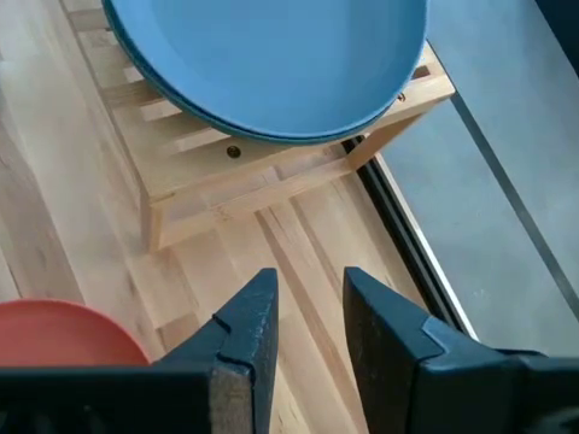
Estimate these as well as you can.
Kindly provide the distance between the spot at (198, 19) and the spot at (186, 81). Measure in centimetres.
5.1 cm.
Which one is more in the foreground, the spot at (292, 338) or the spot at (186, 81)?
The spot at (186, 81).
What's the depth to the spot at (280, 105) (centimetres)?
23.4 cm.
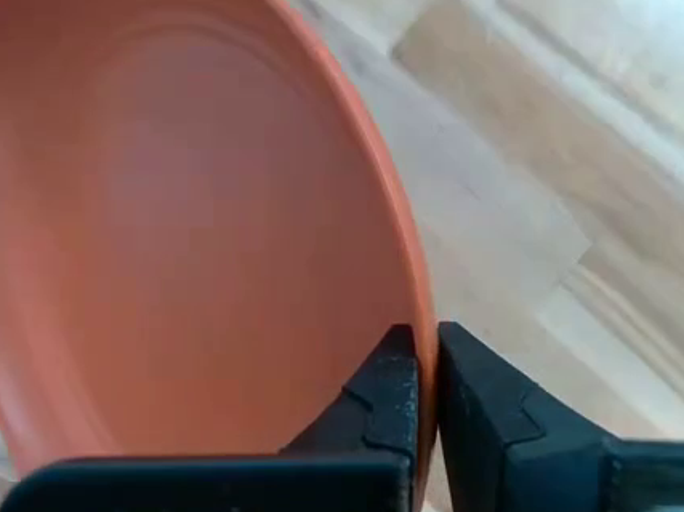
Kindly provide the distance between the spot at (156, 357) and the spot at (237, 328). Measure in centimetres.
3.7 cm.
Which one is more in the foreground, the spot at (479, 50) or the spot at (156, 357)?
The spot at (156, 357).
What's the depth to the spot at (482, 151) (centimetres)?
21.4 cm.
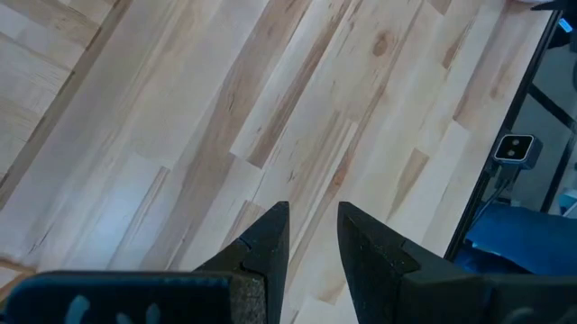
Kindly provide the distance between the spot at (95, 205) and the spot at (336, 132). Measure in centimetres.
28.6 cm.
Which one is more in the foreground, the spot at (539, 49) or the spot at (95, 205)?
The spot at (95, 205).
What's the depth to the spot at (336, 132) (centimetres)?
37.8 cm.
